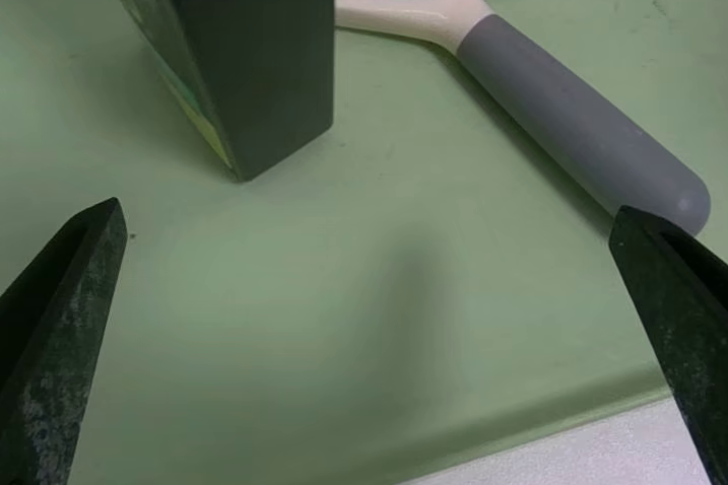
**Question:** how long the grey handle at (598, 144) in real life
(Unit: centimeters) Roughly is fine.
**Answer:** I'd say 9 centimeters.

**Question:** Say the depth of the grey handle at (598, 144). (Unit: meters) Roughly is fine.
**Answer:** Looks like 0.18 meters.

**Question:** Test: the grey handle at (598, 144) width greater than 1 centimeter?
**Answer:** yep

